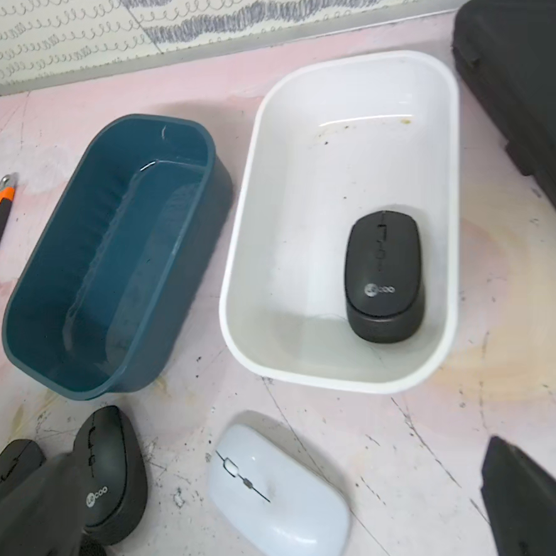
To reach the black mouse located at (107, 453), does the white bin located at (355, 134) need to go left or right, judging by the image?
Left
From what you can see on screen, is the white bin located at (355, 134) up or down from the black mouse located at (107, 453)?
Up
Someone wants to drag the white bin located at (355, 134) to the white Lecoo mouse located at (271, 497). Do they drag it right or left in the picture?
Left
To be placed on the white Lecoo mouse located at (271, 497), does the white bin located at (355, 134) have to go down or up in the frame?
Down
